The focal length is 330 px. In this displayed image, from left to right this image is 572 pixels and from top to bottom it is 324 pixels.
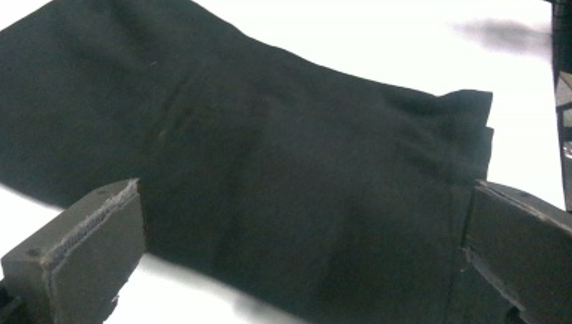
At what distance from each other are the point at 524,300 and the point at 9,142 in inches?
9.51

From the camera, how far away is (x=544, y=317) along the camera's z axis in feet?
0.226

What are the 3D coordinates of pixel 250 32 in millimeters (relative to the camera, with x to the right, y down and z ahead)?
(-30, -108, 271)

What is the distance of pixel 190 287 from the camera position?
0.491 ft

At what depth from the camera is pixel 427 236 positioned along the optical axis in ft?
0.569

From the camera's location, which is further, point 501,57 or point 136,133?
point 501,57

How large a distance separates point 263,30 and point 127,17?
107 mm

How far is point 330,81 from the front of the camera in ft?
0.784

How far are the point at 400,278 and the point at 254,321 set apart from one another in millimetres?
73

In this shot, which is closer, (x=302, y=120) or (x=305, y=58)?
(x=302, y=120)

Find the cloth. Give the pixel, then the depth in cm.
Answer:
[257,162], 19.0 cm

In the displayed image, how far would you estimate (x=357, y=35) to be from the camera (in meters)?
0.285

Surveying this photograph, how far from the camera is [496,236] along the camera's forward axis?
0.081 metres

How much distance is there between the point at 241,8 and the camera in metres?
0.289

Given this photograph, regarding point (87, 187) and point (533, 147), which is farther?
point (533, 147)

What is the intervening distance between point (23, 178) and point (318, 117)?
175 millimetres

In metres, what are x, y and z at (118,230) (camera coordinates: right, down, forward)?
(-0.038, 0.016, 0.072)

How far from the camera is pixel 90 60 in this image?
0.221 metres
